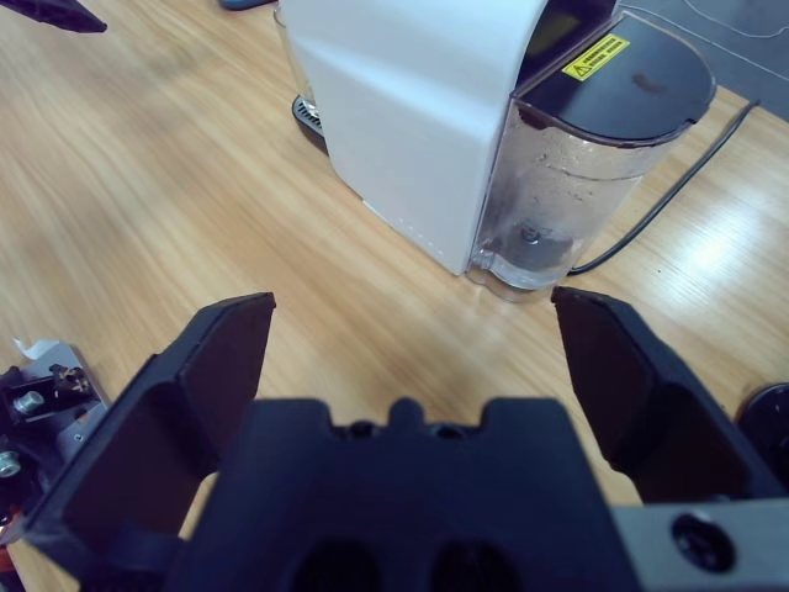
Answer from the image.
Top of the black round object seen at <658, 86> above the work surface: 6.7 inches.
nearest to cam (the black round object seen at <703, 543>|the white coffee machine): The black round object.
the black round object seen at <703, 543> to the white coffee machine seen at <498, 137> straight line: 7.4 inches.
